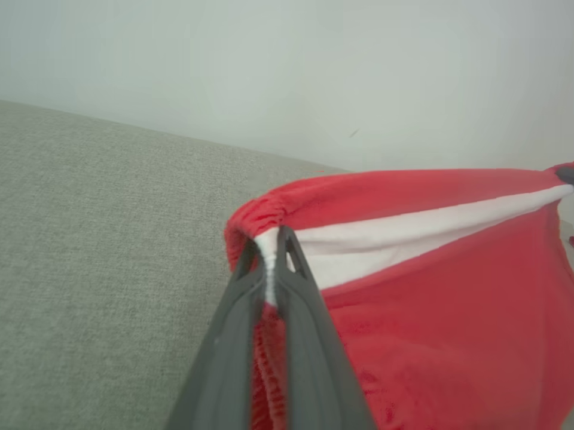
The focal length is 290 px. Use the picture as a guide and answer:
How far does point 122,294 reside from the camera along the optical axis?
0.140 m

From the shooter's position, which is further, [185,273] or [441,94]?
[441,94]

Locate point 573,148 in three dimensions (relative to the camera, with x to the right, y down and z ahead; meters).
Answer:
(0.616, -0.144, 0.636)

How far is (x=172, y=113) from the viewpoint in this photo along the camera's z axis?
431 millimetres

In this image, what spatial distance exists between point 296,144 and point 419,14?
9.96 inches

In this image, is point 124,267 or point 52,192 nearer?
point 124,267

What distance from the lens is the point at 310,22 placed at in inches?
15.81

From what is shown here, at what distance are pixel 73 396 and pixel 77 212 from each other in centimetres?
11.1

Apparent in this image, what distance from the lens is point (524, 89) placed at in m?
0.530

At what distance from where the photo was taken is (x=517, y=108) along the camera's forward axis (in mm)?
553

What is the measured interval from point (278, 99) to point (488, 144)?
0.434 metres

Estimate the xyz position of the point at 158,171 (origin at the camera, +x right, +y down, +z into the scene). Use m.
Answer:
(-0.106, -0.036, 0.232)

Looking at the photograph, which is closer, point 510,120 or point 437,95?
point 437,95

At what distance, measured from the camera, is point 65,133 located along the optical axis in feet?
0.770

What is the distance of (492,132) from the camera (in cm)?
57.4

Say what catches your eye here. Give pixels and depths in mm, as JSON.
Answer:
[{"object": "plain pale wall", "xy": [243, 72], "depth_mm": 421}]

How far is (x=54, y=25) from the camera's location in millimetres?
333

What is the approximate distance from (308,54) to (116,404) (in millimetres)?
456
